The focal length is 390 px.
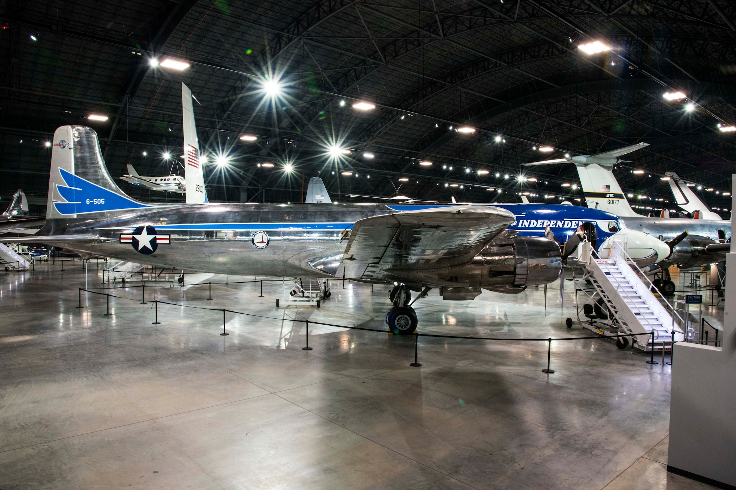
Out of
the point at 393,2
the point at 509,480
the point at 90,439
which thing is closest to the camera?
the point at 509,480

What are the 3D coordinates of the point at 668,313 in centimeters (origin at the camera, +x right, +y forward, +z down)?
(786, 1027, 180)

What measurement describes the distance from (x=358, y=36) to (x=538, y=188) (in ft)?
165

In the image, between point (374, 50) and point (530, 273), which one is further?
point (374, 50)

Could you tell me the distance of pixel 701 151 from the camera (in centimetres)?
5147

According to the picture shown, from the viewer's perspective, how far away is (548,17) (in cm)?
2152

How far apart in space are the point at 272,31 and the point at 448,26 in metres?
11.0

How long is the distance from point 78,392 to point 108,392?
513mm

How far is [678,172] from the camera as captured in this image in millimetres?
60969

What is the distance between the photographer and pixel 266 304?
52.0 feet

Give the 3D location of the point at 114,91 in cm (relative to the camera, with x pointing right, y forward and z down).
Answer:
(-1758, 2725, -1063)

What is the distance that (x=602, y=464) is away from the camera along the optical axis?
4.81 m

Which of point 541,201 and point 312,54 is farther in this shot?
point 541,201

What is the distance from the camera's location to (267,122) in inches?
1385

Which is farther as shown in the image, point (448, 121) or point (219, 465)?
point (448, 121)

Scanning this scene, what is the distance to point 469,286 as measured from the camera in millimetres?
10672

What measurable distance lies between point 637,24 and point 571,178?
38.8m

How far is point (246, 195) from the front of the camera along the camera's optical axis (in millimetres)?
46938

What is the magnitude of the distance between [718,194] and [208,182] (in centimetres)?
9490

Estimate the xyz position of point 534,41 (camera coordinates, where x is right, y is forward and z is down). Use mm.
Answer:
(11806, 27953, -14486)

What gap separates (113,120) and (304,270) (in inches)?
1114

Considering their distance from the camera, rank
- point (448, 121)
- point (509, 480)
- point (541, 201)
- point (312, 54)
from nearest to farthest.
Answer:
point (509, 480) < point (312, 54) < point (448, 121) < point (541, 201)

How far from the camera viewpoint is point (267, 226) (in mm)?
11969
